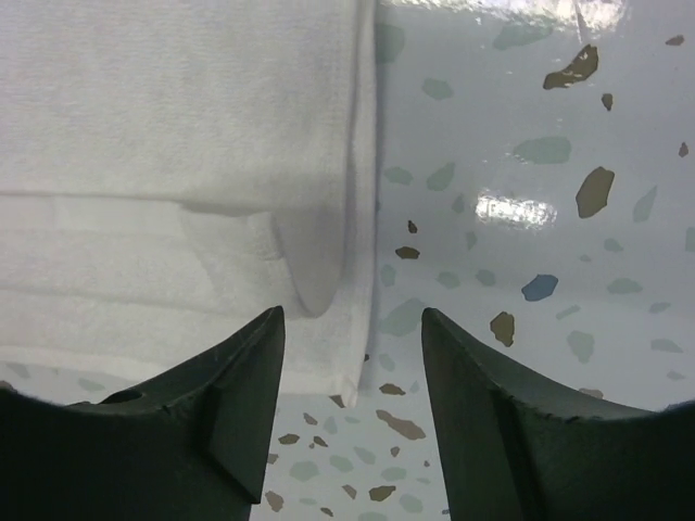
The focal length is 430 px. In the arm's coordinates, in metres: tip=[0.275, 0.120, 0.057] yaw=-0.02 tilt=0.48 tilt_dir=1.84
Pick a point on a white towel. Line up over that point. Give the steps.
White towel: pixel (187, 141)
Where the gripper would land: (369, 263)
Offset right in the image ~ -0.078 m
Offset up in the image ~ 0.052 m
Image right, in the arm's axes = (cos(yaw), sin(yaw)) = (cos(-0.02), sin(-0.02)) = (1.000, -0.020)
Image up, in the arm's axes = (-sin(yaw), cos(yaw)) = (0.020, 1.000)
Move = offset right * image right + offset up * image up = -0.078 * (1.000, -0.020) + 0.052 * (0.020, 1.000) = (-0.077, 0.054) m
New position = tip + move = (0.275, 0.120) + (-0.077, 0.054) = (0.198, 0.174) m
Length of the move = sqrt((-0.077)**2 + 0.054**2) = 0.094 m
Lined up to begin with (within 0.02 m)? 0.094 >= 0.02, so no
